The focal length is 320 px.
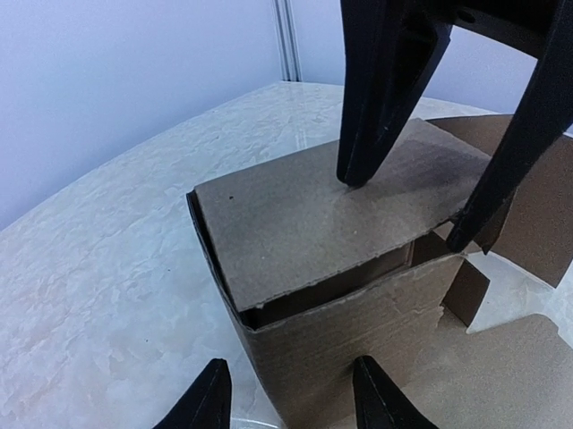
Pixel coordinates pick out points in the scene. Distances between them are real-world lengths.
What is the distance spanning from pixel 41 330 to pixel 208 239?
0.211 m

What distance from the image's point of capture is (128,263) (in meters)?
0.236

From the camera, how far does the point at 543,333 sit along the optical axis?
0.132 meters

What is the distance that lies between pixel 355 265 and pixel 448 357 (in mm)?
113

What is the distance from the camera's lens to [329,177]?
101 millimetres

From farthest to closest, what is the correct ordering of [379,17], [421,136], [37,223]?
[37,223], [421,136], [379,17]

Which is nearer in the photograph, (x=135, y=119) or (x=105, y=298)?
(x=105, y=298)

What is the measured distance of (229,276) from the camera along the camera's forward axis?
0.074 meters

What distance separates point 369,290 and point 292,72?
0.713m

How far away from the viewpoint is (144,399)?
0.464 feet

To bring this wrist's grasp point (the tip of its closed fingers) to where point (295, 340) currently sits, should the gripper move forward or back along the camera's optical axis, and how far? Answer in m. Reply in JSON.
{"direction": "back", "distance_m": 0.020}

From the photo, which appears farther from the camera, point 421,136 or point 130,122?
point 130,122

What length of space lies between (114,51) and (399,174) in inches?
19.30

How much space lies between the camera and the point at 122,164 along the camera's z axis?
1.355 ft

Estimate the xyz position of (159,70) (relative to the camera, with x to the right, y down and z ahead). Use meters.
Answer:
(-0.217, -0.246, 0.468)

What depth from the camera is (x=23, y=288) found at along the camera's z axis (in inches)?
8.84

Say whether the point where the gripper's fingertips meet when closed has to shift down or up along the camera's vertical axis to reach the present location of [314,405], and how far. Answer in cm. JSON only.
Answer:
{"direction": "down", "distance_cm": 2.0}

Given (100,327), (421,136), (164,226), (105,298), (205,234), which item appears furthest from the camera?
(164,226)

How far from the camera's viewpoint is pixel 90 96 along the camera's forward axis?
39.4 cm

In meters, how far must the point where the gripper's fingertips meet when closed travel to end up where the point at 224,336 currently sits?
0.090

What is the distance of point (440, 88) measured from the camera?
1.617 ft

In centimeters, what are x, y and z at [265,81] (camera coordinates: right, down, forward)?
(-4.9, -29.7, 66.0)

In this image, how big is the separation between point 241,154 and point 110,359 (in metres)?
0.268

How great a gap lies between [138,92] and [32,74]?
0.599 ft

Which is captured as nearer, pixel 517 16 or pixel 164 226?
pixel 517 16

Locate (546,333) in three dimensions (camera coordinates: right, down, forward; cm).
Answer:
(15.1, 6.9, 13.1)

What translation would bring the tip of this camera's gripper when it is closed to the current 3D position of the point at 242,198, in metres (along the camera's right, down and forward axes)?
(-0.015, -0.056, 0.003)
